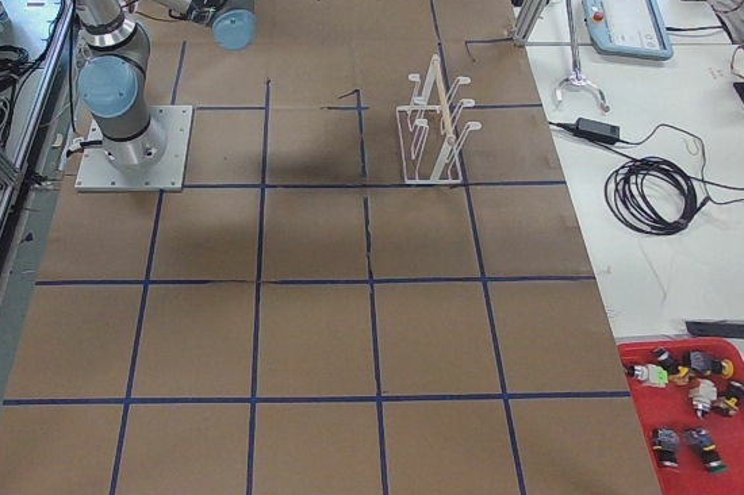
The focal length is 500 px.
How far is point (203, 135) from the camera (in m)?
1.257
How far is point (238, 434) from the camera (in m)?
0.913
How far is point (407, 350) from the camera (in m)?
0.987
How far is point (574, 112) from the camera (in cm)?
137.4
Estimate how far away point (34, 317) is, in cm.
102.6
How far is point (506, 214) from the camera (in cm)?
113.6
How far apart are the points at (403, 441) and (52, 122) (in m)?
2.119
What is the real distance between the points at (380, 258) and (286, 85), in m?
0.551
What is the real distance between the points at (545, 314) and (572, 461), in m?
0.269
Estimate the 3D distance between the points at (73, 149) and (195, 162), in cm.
30.3
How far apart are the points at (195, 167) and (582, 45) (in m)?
1.196
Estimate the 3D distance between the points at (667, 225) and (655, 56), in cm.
57.5
